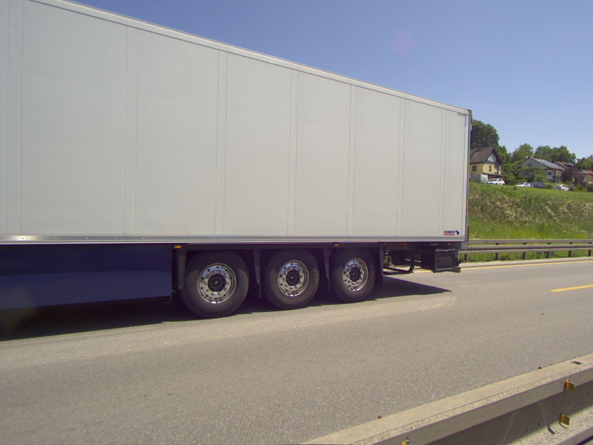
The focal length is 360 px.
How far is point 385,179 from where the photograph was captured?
6988 mm

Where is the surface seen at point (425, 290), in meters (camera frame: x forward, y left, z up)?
(7.61, -2.75, -1.40)

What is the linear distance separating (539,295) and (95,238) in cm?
821

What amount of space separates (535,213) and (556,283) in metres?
34.7

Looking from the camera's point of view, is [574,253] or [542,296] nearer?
[542,296]

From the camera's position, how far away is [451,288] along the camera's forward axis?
822 cm

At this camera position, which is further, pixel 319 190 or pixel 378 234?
pixel 378 234

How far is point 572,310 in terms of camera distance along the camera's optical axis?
6.19 m

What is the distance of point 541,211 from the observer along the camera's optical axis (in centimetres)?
3972

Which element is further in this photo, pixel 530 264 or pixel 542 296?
pixel 530 264

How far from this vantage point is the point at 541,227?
2976 cm

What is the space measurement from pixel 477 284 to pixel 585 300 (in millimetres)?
2166

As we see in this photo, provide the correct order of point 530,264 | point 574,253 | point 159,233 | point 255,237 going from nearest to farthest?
point 159,233, point 255,237, point 530,264, point 574,253

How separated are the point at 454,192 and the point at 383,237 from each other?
2159 mm

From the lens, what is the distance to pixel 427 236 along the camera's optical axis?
7574 millimetres

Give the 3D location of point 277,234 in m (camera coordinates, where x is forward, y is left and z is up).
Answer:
(5.99, 0.31, -0.19)

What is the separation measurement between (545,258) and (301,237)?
14.0m

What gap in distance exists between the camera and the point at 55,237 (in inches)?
182

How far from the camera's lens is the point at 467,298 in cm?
707

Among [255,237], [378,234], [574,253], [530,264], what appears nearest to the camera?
[255,237]

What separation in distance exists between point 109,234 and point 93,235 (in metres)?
0.17

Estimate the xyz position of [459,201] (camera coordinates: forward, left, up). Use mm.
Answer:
(8002, -3659, 455)

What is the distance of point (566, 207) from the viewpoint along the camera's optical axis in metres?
48.0
